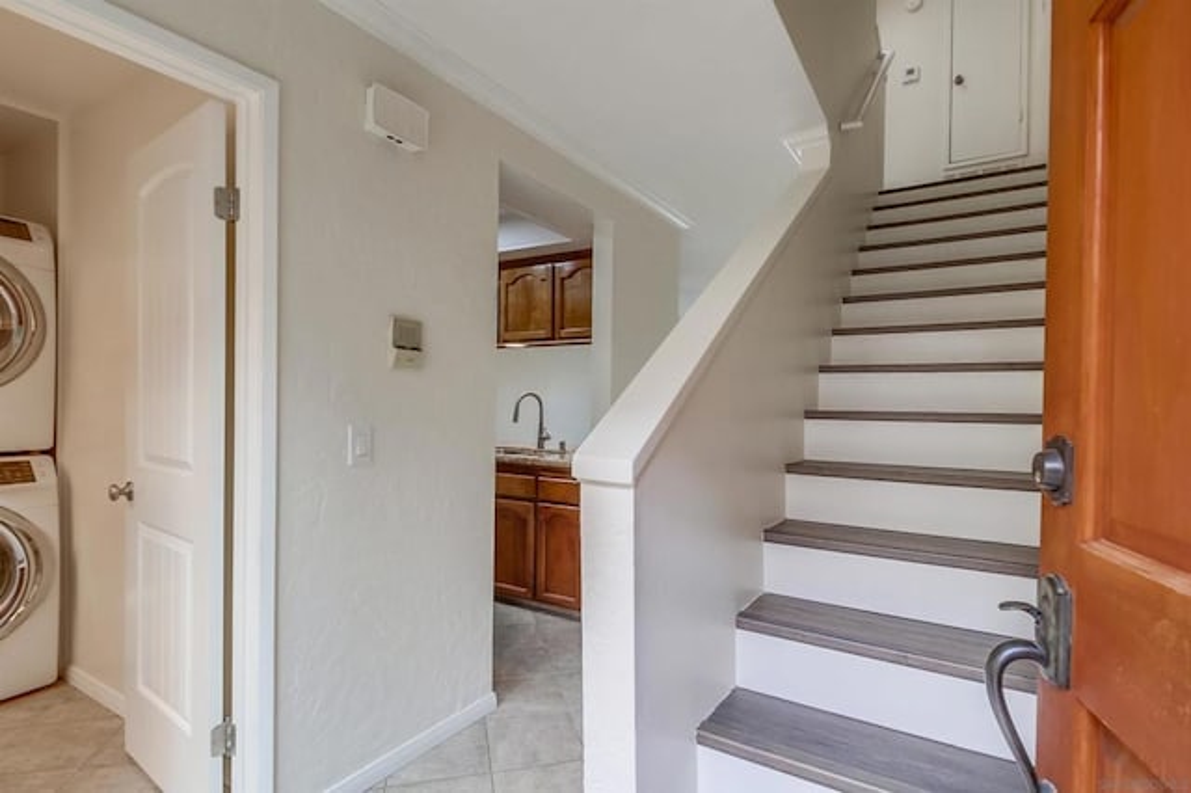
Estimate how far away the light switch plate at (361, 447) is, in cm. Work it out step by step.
Edges: (360, 424), (359, 465)
Real size ≈ 12.6 cm
Size in the image = √((360 - 359)² + (465 - 424)²) = 41 px
Focal length ≈ 610 px
Distance = focal length × real size / size in the image = 610 × 12.6 / 41 = 187.5 cm
